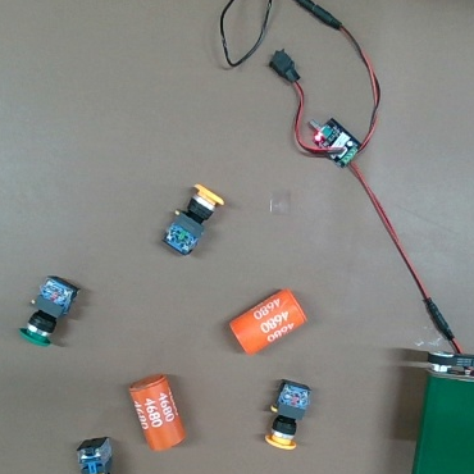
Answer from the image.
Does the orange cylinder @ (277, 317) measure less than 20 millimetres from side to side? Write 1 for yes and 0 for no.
0
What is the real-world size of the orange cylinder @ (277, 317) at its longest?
It's 81 millimetres long.
